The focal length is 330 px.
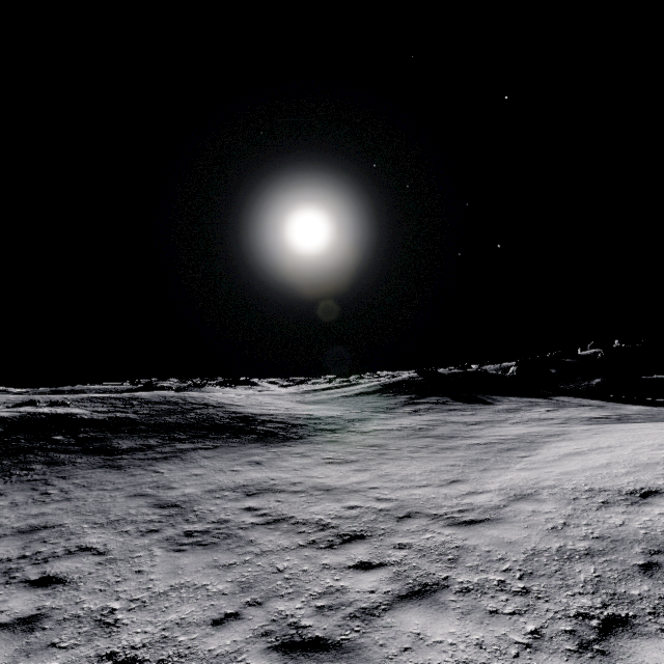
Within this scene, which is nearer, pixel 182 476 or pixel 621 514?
pixel 621 514

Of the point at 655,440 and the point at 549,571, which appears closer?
the point at 549,571

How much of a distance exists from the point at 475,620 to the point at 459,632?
30cm

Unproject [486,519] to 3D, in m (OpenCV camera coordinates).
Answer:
(3.14, 3.82, 6.77)

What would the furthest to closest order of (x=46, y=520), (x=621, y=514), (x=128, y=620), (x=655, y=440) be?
(x=655, y=440)
(x=46, y=520)
(x=621, y=514)
(x=128, y=620)

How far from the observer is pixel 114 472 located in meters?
12.5

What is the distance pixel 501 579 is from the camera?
486 centimetres

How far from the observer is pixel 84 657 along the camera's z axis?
13.8 ft

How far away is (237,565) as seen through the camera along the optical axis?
6.05 metres

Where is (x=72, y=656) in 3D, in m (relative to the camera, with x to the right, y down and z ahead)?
(-3.31, 4.14, 4.23)

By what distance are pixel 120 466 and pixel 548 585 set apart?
14.5 m

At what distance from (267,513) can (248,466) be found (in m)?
4.43

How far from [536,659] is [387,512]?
180 inches

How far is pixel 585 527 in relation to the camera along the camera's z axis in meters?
5.69

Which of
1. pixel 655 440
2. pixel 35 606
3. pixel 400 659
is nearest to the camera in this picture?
pixel 400 659

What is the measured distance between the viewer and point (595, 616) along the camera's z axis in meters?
3.91

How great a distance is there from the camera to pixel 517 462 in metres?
10.6

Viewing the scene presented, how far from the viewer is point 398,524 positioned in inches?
283

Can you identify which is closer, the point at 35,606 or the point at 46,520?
the point at 35,606

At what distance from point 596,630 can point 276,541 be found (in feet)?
17.3

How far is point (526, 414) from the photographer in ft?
65.9

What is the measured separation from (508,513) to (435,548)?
79.4 inches

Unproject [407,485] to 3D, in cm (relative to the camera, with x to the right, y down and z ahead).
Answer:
(217, 441, 956)
